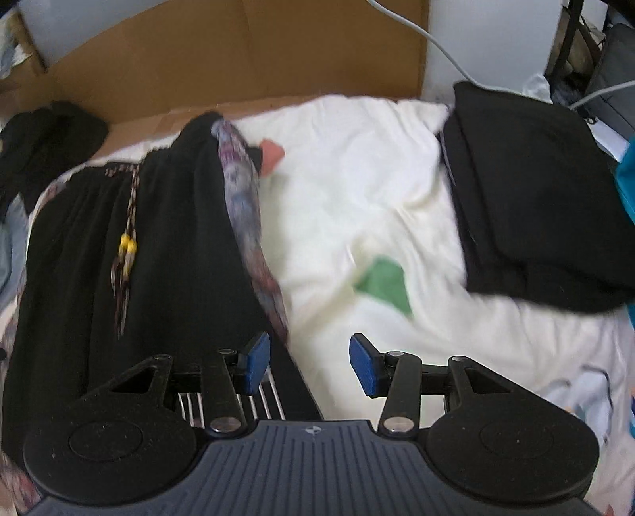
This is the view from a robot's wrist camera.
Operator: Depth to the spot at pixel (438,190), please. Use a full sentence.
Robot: The spot at pixel (438,190) sits 277 mm from the camera.
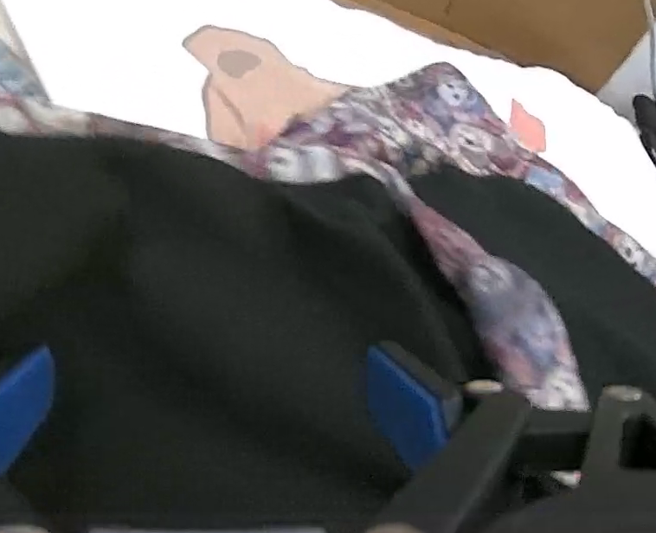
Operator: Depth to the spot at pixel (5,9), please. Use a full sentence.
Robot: The spot at pixel (5,9) sits 277 mm from the camera.
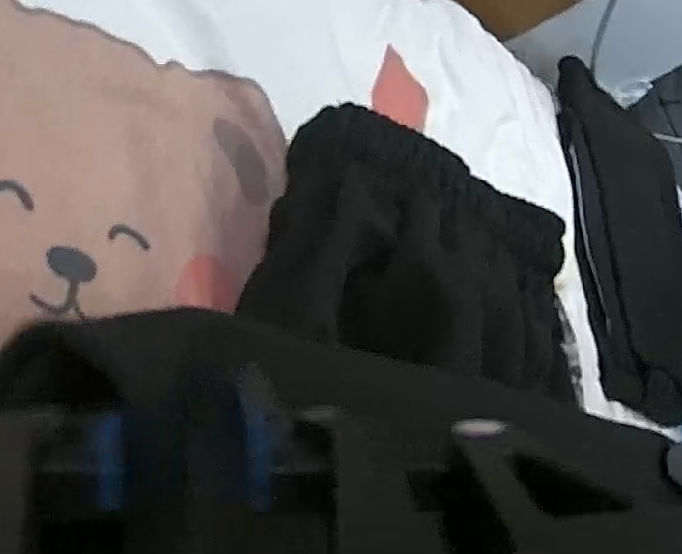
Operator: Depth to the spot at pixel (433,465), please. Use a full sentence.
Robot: The spot at pixel (433,465) sits 99 mm from the camera.
